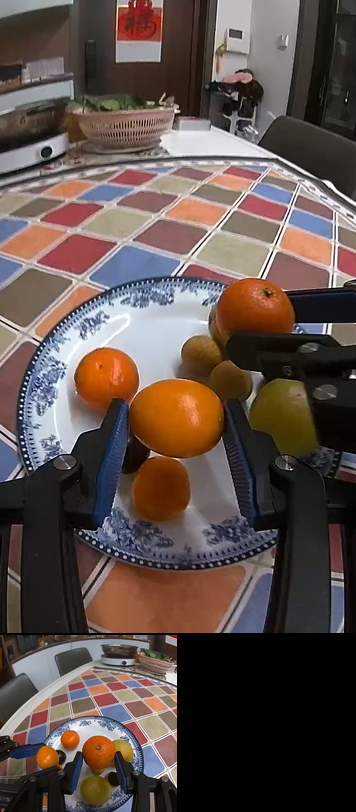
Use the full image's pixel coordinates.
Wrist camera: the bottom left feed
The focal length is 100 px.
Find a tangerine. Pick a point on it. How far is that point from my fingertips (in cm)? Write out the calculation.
Where the fingertips would meet: pixel (99, 754), depth ≈ 12.9 cm
Tangerine: pixel (98, 752), depth ≈ 10.6 cm
Forward = object depth - fingertip depth = 10.6 - 12.9 = -2.3 cm
Right of the fingertips ≈ -0.1 cm
Down from the fingertips ≈ -0.9 cm
Straight-line distance = √(forward² + right² + down²) = √((-2.3)² + (-0.1)² + (-0.9)²) = 2.5 cm
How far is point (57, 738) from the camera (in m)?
0.22
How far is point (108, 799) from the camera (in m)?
0.12
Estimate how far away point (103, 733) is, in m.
0.22
